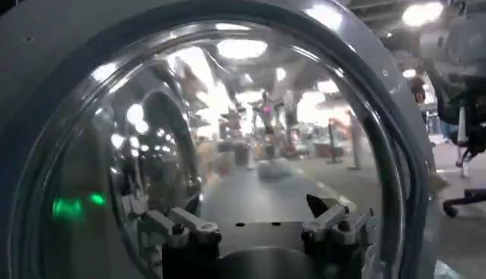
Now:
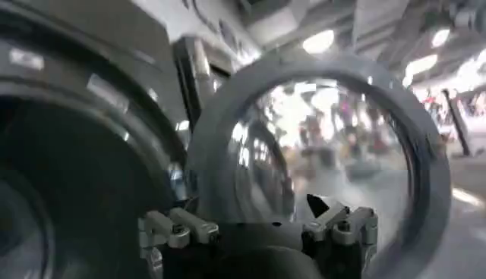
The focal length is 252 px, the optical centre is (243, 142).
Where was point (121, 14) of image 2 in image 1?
out of view
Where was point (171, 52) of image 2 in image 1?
out of view
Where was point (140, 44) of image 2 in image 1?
out of view
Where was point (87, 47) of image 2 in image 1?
out of view
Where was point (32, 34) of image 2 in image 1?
out of view
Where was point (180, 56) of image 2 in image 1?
out of view
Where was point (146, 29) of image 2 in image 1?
out of view
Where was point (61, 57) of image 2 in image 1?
out of view
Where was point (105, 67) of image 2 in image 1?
out of view
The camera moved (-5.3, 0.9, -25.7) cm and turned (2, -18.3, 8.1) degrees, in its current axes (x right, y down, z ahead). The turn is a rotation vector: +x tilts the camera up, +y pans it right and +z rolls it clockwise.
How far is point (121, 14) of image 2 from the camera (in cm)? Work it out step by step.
Match in image 1: out of view, so can't triangulate
Depth ≈ 48.7 cm
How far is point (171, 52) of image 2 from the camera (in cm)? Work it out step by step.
Match in image 1: out of view, so can't triangulate
Depth ≈ 61.2 cm
